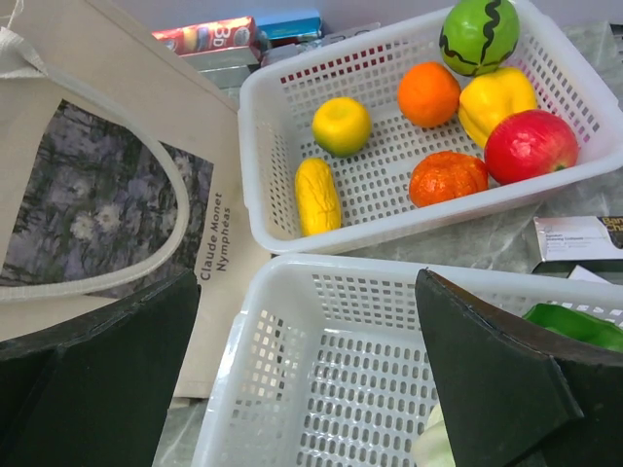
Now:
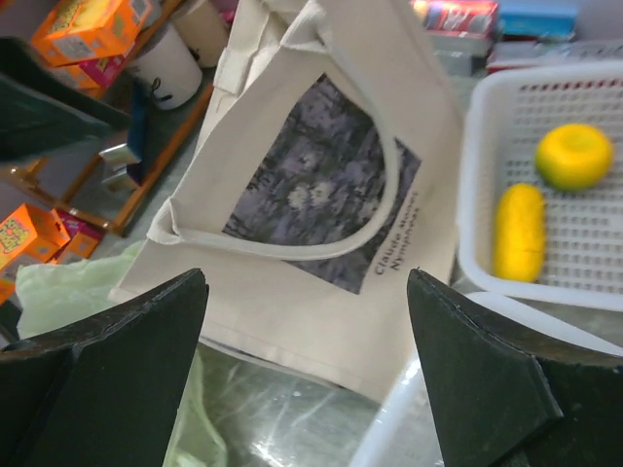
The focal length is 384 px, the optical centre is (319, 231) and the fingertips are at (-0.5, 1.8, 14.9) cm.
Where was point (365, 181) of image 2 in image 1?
[155, 194]
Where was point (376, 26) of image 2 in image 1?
[103, 47]
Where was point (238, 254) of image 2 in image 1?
[23, 302]
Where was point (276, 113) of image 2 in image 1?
[21, 148]
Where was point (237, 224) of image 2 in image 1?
[16, 272]
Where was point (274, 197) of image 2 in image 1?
[52, 234]
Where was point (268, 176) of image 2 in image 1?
[37, 213]
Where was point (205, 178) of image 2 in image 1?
out of view
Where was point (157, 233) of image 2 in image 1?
out of view
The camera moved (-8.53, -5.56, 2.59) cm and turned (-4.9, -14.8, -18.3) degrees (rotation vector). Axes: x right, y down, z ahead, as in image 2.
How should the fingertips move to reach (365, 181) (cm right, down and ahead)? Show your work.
Same point in image 1: (155, 194)
Lens distortion: small
Without the rotation = (155, 194) rotated by (4.9, 14.8, 18.3) degrees = (283, 132)
Shift in x = 283 − 365 = -82 px
Pixels from centre = 283 − 319 = -36 px
Depth = (focal length × move right − pixels from centre × move ahead) / shift = (384 × (-8.53) − (-36) × 2.59) / (-82) = (-3275.52 − (-93.24)) / (-82) = -3182.28 / (-82) = 38.8 cm
Right of the camera = (x − centre x) × depth / focal length = (365 − 319) × 38.8 / 384 = 4.6 cm
Down from the camera = (y − centre y) × depth / focal length = (181 − 231) × 38.8 / 384 = -5.1 cm
From the fingertips = (right, down, depth) − fingertips = (4.6, -5.1, 38.8) − (-0.5, 1.8, 14.9) = (5.1, -6.9, 23.9) cm
Between the fingers? no
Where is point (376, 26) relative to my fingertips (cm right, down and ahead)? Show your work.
Same point in image 1: (103, 47)
Lens distortion: small
Without the rotation = (103, 47) rotated by (4.9, 14.8, 18.3) degrees = (279, -19)
Shift in x = 279 − 376 = -97 px
Pixels from centre = 279 − 319 = -40 px
Depth = (focal length × move right − pixels from centre × move ahead) / shift = (384 × (-8.53) − (-40) × 2.59) / (-97) = (-3275.52 − (-103.6)) / (-97) = -3171.92 / (-97) = 32.7 cm
Right of the camera ≈ 4.9 cm
Down from the camera ≈ -17.6 cm
From the fingertips = (right, down, depth) − fingertips = (4.9, -17.6, 32.7) − (-0.5, 1.8, 14.9) = (5.4, -19.4, 17.8) cm
Between the fingers? no
